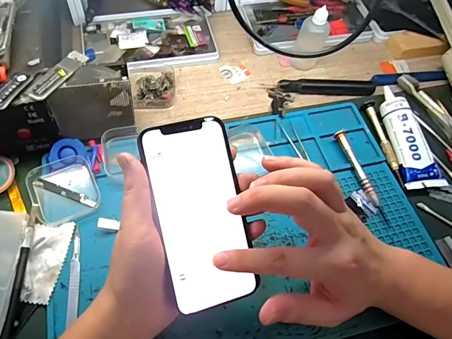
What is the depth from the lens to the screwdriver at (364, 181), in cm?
38.3
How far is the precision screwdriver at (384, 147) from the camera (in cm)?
40.6
